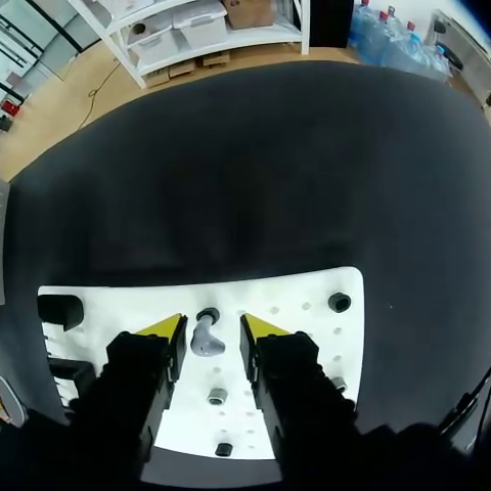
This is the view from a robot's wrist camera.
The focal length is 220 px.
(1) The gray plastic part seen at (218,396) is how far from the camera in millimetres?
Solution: 113 millimeters.
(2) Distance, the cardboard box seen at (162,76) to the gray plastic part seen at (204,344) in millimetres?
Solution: 1615 millimeters.
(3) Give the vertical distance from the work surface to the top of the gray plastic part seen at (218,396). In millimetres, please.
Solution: 18 millimeters.
